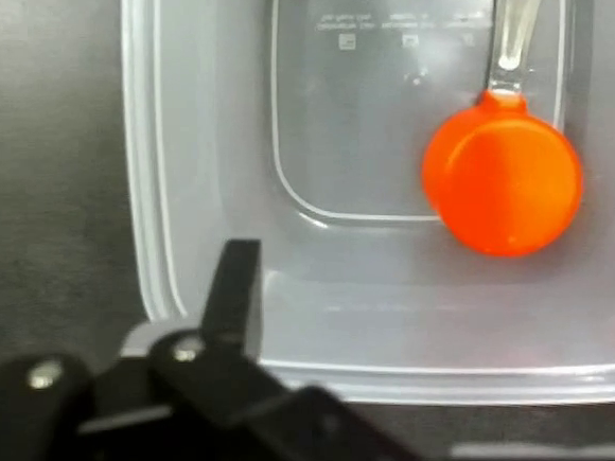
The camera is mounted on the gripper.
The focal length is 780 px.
Operator: Which is closer: pixel [117, 93], the orange scoop located at [502, 175]? Answer in a sentence.
Robot: Comparing pixel [117, 93] with the orange scoop located at [502, 175], the nearer to the camera is the orange scoop located at [502, 175].
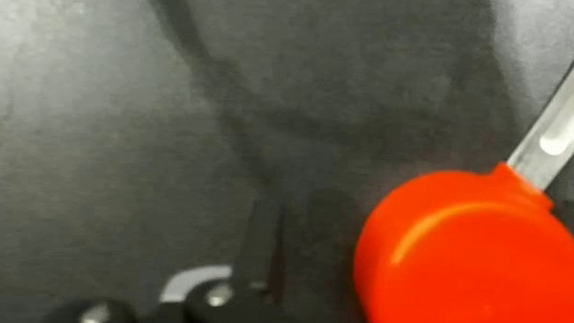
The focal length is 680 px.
Operator: Which is closer: pixel [270, 299], the red measuring cup located at [476, 281]? Answer in a sentence.
Robot: Comparing pixel [270, 299] with the red measuring cup located at [476, 281], the nearer to the camera is pixel [270, 299].
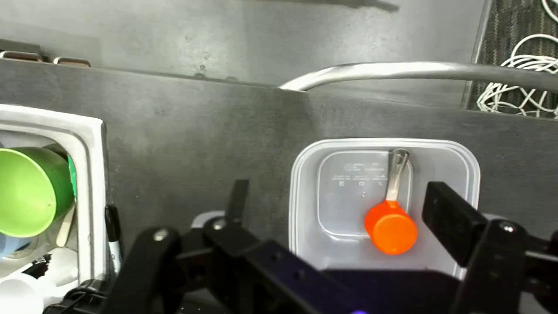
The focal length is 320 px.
Operator: Which is closer: the orange-red measuring cup located at [390, 229], pixel [401, 64]? Answer in a sentence.
Robot: Comparing the orange-red measuring cup located at [390, 229] with pixel [401, 64], the nearer to the camera is the orange-red measuring cup located at [390, 229].
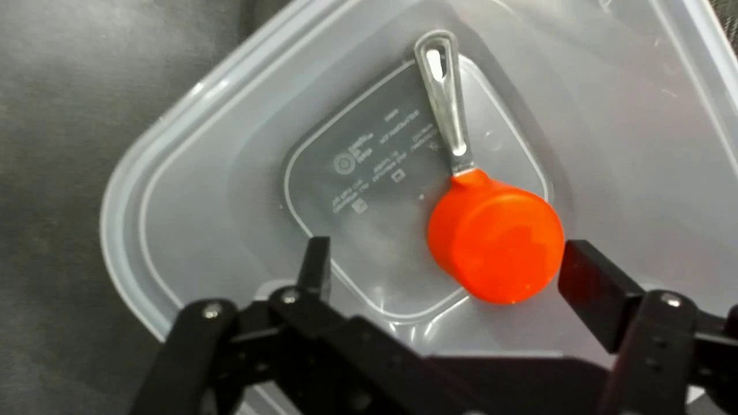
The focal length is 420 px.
Operator: Which is closer: pixel [196, 376], pixel [165, 152]? Answer in a sentence.
Robot: Comparing pixel [196, 376] with pixel [165, 152], the nearer to the camera is pixel [196, 376].
